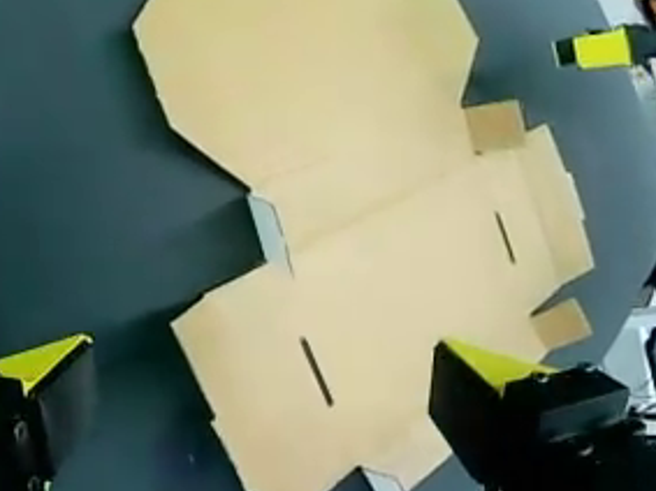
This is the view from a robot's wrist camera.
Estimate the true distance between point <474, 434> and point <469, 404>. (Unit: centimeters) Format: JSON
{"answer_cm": 0.7}

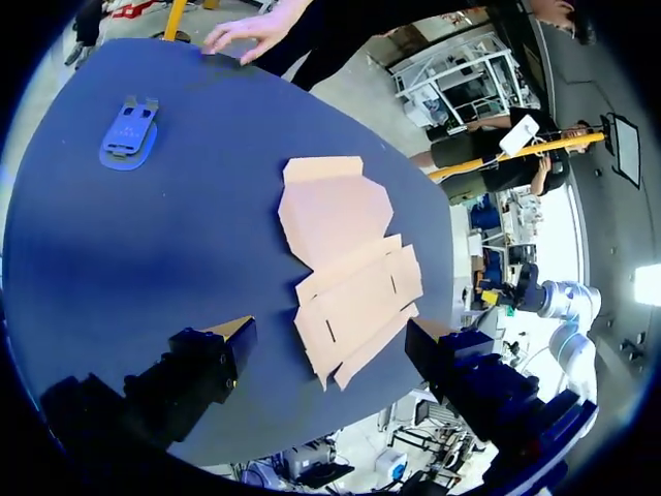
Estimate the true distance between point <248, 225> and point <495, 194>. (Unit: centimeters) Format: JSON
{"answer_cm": 477.3}

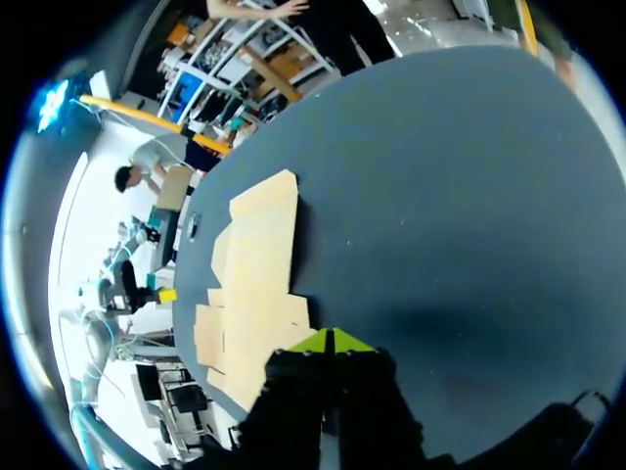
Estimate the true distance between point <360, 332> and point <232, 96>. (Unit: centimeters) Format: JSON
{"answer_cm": 160.6}

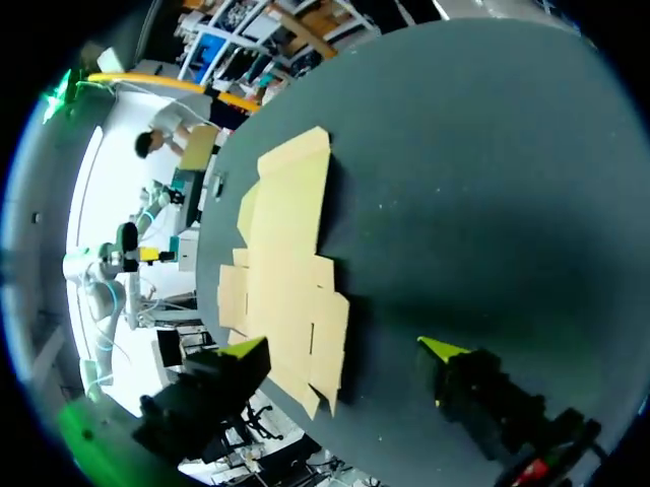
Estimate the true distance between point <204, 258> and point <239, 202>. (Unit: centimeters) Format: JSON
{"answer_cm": 32.6}

